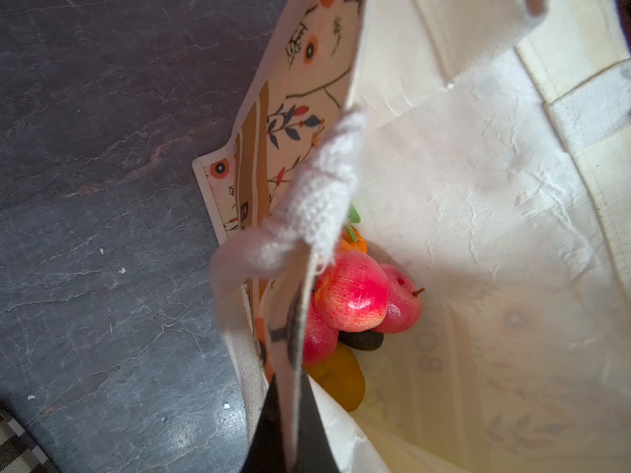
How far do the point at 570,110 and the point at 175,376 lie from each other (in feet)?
1.294

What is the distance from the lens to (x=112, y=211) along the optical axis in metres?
0.272

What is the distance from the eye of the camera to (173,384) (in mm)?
275

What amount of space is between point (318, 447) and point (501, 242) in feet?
0.839

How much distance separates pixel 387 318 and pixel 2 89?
0.457 metres

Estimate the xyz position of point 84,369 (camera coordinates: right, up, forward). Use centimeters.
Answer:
(-23.7, -12.7, 24.9)

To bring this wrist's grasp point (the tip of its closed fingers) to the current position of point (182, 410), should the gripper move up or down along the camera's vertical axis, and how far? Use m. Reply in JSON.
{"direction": "down", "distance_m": 0.127}

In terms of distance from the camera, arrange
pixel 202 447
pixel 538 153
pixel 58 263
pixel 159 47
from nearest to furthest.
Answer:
pixel 538 153
pixel 58 263
pixel 202 447
pixel 159 47

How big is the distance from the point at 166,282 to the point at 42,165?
0.175 metres

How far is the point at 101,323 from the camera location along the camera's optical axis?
0.258 m

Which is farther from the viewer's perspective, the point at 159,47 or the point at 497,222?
the point at 159,47

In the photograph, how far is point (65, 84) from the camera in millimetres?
269

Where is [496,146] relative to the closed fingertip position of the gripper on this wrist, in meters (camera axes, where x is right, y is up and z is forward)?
(0.150, 0.116, 0.129)

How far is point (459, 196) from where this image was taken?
25.7cm

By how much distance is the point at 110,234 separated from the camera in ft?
0.883

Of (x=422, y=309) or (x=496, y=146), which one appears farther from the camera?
(x=422, y=309)

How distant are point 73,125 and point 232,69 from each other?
194 millimetres

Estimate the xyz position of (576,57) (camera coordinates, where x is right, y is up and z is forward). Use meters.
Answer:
(0.153, 0.099, 0.175)

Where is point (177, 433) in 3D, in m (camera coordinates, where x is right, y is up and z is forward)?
(-0.149, -0.198, 0.272)

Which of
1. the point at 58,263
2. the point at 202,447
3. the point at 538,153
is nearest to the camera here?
the point at 538,153

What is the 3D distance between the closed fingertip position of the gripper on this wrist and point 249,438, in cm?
4.0

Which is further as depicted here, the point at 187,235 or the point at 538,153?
the point at 187,235

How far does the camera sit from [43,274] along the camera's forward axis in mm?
244

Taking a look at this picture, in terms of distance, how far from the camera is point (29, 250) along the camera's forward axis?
24.2 centimetres

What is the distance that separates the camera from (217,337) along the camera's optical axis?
0.296 metres

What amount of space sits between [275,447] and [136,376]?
11.23 inches

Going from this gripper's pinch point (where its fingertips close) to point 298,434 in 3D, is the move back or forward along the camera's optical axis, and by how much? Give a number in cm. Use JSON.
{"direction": "back", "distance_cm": 2.6}
